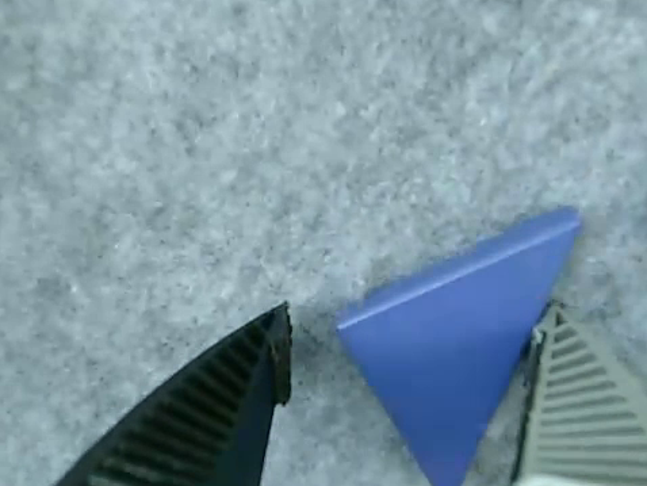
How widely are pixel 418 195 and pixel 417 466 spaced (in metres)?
0.06

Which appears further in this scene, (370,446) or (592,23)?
(370,446)

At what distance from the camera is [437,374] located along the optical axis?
114mm

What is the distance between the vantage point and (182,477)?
0.09 m

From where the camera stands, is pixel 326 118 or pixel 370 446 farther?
pixel 370 446

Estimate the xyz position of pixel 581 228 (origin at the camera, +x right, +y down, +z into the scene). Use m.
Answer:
(0.046, -0.003, 0.109)

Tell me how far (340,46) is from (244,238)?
0.04m

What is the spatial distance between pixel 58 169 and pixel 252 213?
37 mm

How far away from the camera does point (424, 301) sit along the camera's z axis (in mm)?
107

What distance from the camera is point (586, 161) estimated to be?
0.342 feet

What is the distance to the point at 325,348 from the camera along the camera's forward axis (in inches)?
4.90

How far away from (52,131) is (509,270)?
0.281 feet

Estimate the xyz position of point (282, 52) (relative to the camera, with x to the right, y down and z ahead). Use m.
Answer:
(-0.007, -0.032, 0.103)

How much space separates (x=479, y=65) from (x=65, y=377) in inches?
4.17

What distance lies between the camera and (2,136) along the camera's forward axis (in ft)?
0.37

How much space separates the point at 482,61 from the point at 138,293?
79mm

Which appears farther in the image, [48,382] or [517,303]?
[48,382]

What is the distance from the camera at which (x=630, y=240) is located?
10.8cm

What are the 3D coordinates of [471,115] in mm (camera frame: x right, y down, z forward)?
(25, -22, 104)

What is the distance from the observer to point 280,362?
0.379 feet

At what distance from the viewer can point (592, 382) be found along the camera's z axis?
0.311 ft
